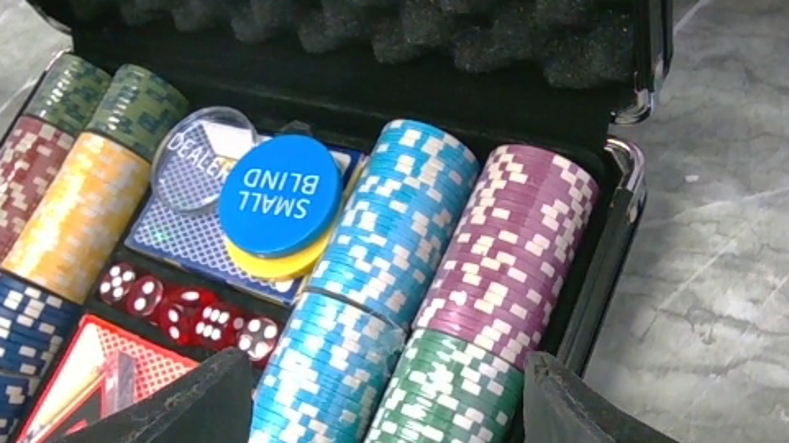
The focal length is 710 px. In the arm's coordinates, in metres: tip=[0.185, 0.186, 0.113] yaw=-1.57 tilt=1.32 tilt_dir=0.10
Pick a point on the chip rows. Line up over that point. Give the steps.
Chip rows: at (351, 363)
Going straight down, the gripper lands at: (470, 431)
Offset right in the image ≈ -0.039 m
Offset up in the image ≈ 0.025 m
Image right, in the arm's axes = (cos(yaw), sin(yaw)) = (cos(-1.57), sin(-1.57)) = (0.001, -1.000)
Image up, in the arm's axes = (-sin(yaw), cos(yaw)) = (1.000, 0.001)
Move = offset right × image right + offset up × image up = -0.039 × (0.001, -1.000) + 0.025 × (1.000, 0.001) = (0.025, 0.039) m
Goal = tip + move = (0.185, 0.186) + (0.025, 0.039) = (0.210, 0.225) m
Length of the move = √(0.025² + 0.039²) = 0.046 m
Lined up already (within 0.02 m)? 0.046 ≥ 0.02, so no
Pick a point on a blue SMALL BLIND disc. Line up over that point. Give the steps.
Blue SMALL BLIND disc: at (279, 194)
Going straight down, the gripper lands at: (470, 431)
Offset right in the image ≈ -0.071 m
Offset up in the image ≈ 0.094 m
Image right, in the arm's axes = (cos(yaw), sin(yaw)) = (cos(-1.57), sin(-1.57)) = (0.001, -1.000)
Image up, in the arm's axes = (-sin(yaw), cos(yaw)) = (1.000, 0.001)
Move = offset right × image right + offset up × image up = -0.071 × (0.001, -1.000) + 0.094 × (1.000, 0.001) = (0.094, 0.071) m
Goal = tip + move = (0.185, 0.186) + (0.094, 0.071) = (0.279, 0.257) m
Length of the move = √(0.094² + 0.071²) = 0.118 m
Lined up already (within 0.02 m)? 0.118 ≥ 0.02, so no
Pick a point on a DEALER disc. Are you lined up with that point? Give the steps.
DEALER disc: at (196, 150)
Going straight down, the gripper lands at: (470, 431)
Offset right in the image ≈ -0.118 m
Offset up in the image ≈ 0.128 m
Image right, in the arm's axes = (cos(yaw), sin(yaw)) = (cos(-1.57), sin(-1.57)) = (0.001, -1.000)
Image up, in the arm's axes = (-sin(yaw), cos(yaw)) = (1.000, 0.001)
Move = offset right × image right + offset up × image up = -0.118 × (0.001, -1.000) + 0.128 × (1.000, 0.001) = (0.128, 0.118) m
Goal = tip + move = (0.185, 0.186) + (0.128, 0.118) = (0.313, 0.304) m
Length of the move = √(0.128² + 0.118²) = 0.174 m
Lined up (within 0.02 m)? 0.174 ≥ 0.02, so no
